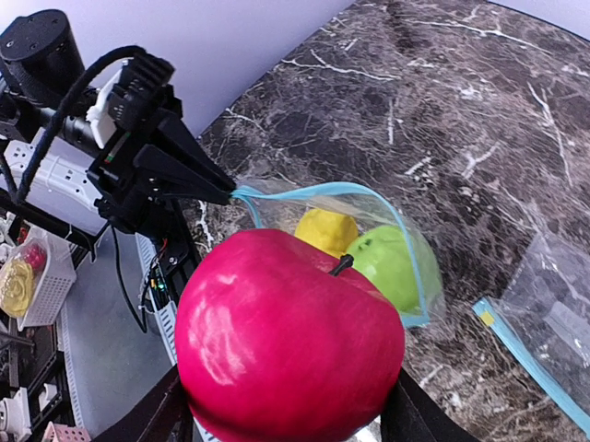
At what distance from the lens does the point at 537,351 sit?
0.709 ft

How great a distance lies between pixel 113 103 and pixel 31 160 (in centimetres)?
5.5

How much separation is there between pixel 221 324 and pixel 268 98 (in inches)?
22.52

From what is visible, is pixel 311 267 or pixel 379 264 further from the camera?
pixel 379 264

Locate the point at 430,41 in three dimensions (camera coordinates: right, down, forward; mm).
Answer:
(243, -305, 438)

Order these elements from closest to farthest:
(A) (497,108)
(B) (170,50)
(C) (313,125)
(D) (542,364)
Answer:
1. (D) (542,364)
2. (A) (497,108)
3. (C) (313,125)
4. (B) (170,50)

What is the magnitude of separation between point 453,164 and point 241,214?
309 millimetres

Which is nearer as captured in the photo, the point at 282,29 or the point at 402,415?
the point at 402,415

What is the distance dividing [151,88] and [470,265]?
320 mm

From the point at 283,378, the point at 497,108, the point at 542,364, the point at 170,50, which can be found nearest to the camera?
the point at 283,378

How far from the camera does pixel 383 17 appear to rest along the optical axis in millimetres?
525

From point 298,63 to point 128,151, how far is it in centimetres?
48.5

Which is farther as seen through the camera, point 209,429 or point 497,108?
point 497,108

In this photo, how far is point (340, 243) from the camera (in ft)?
1.003

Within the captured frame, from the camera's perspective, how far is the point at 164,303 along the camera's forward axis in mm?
488

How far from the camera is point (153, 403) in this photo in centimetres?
6.7

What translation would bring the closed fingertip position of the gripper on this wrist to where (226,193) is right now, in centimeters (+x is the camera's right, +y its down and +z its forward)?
(-4.7, -7.3, 14.7)

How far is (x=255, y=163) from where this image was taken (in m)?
0.515

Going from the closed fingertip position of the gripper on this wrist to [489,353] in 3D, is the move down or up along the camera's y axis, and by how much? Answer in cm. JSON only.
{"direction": "down", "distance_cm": 7.5}

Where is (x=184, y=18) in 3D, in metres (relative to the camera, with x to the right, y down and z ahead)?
(-0.200, -0.400, 0.513)

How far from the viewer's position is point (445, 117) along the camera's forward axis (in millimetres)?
371

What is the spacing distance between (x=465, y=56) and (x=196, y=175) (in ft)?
1.450

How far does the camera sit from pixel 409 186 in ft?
1.184

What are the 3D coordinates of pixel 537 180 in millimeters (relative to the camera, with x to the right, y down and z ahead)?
(284, -46, 277)

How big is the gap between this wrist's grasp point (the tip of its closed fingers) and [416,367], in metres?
0.241

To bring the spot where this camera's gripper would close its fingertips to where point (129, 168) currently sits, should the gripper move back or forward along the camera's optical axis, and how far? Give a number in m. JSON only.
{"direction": "forward", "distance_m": 0.117}

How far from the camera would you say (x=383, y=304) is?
8.3 centimetres
